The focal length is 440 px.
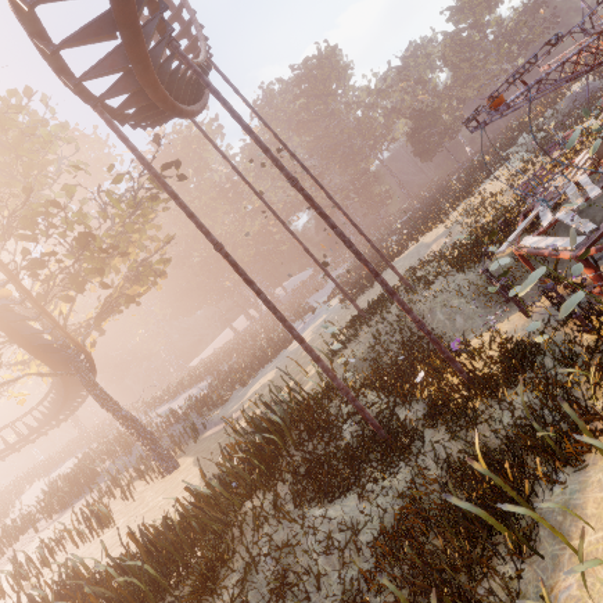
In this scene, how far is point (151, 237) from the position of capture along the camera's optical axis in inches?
1082

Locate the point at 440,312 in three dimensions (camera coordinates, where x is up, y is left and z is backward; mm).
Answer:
(-273, -4342, -13809)

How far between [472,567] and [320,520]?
2.91 m

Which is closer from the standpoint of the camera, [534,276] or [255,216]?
[534,276]

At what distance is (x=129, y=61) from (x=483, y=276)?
10.8 m

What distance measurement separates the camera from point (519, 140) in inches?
1216

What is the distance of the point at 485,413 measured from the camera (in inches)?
311

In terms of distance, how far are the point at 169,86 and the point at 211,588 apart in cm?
1015

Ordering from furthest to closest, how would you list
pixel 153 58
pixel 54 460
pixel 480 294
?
pixel 54 460
pixel 480 294
pixel 153 58

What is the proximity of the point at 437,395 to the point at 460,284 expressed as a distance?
4712 mm

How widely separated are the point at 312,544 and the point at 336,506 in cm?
116

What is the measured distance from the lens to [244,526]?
8971mm

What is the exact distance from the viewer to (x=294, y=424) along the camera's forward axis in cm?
1143

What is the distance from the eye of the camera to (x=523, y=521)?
5723mm

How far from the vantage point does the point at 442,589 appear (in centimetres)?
577

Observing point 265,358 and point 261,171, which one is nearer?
point 265,358

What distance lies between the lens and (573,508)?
5.25 metres

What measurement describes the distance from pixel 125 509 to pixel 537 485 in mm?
17590

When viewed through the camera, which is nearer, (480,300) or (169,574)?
(169,574)

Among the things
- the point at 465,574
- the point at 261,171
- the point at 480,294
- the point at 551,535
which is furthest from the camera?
the point at 261,171

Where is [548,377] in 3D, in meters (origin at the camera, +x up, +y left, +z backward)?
(-1.25, -4.18, -7.54)

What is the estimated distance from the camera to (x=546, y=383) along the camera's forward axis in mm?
7396

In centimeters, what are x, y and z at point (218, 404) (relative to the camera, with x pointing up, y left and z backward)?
(-631, 524, -2939)
